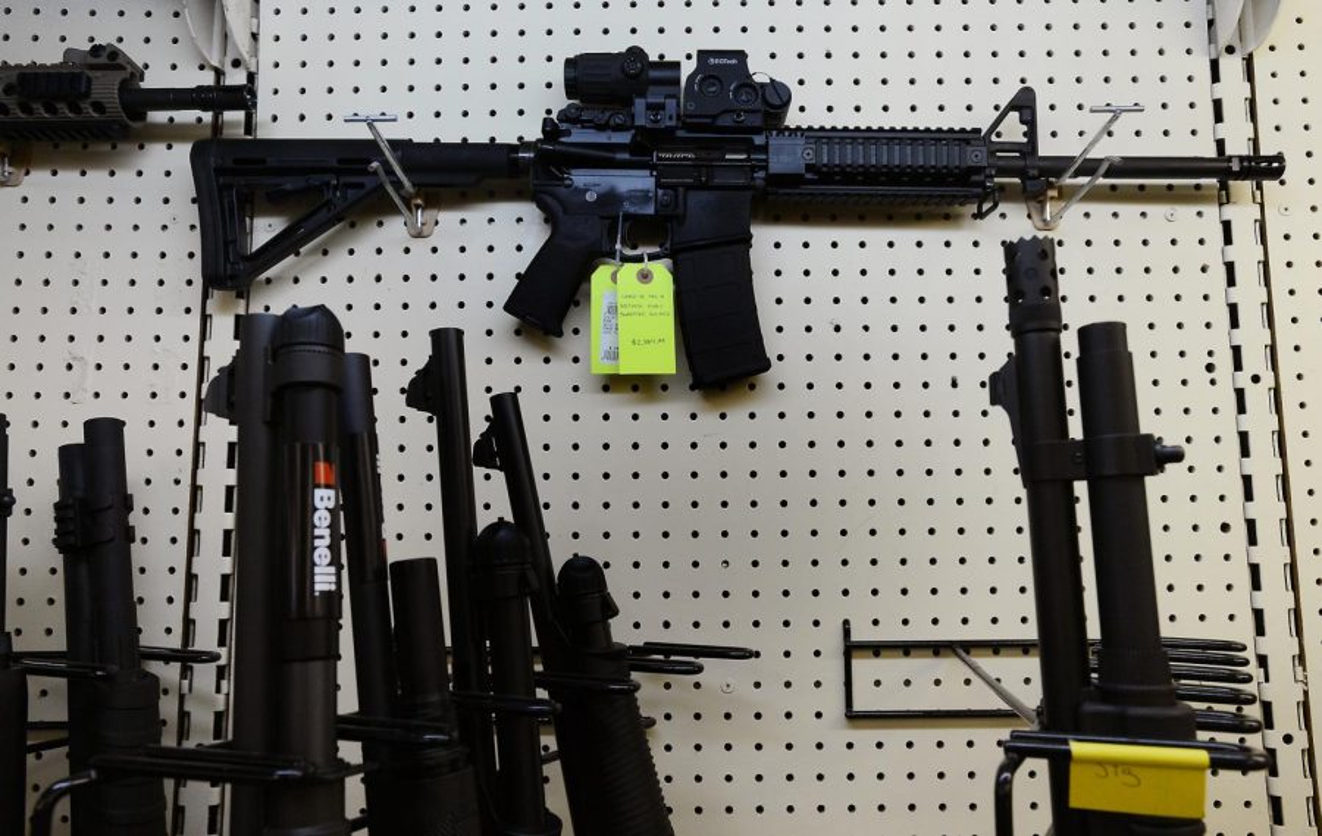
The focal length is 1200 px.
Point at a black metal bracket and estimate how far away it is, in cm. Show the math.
Position in the image: (1177, 651)
Edges: (845, 672), (1250, 680)
Size in the image = sqrt((1250 - 845)^2 + (680 - 672)^2) = 405 px
True size: about 29.2 cm
Distance from the camera = focal length * true size / size in the image = 1200 * 29.2 / 405 = 86.5 cm
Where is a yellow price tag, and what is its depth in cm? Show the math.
Position in the image: (1139, 779)
Edges: (1070, 773), (1206, 785)
Size in the image = sqrt((1206 - 1070)^2 + (785 - 773)^2) = 137 px
True size: about 7.2 cm
Distance from the camera = focal length * true size / size in the image = 1200 * 7.2 / 137 = 63.1 cm
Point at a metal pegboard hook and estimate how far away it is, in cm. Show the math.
Position in the image: (1053, 190)
Edges: (1037, 229), (1127, 105)
Size in the image = sqrt((1127 - 1037)^2 + (229 - 105)^2) = 153 px
True size: about 14.3 cm
Distance from the camera = focal length * true size / size in the image = 1200 * 14.3 / 153 = 112.2 cm
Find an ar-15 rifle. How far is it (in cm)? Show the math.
Position in the image: (655, 179)
Edges: (200, 202), (1280, 157)
Size in the image = sqrt((1280 - 200)^2 + (202 - 157)^2) = 1081 px
True size: about 97.3 cm
Distance from the camera = focal length * true size / size in the image = 1200 * 97.3 / 1081 = 108.0 cm
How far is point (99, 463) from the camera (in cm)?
97.9
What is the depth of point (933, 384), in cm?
110.2
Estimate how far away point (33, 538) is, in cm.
107.9
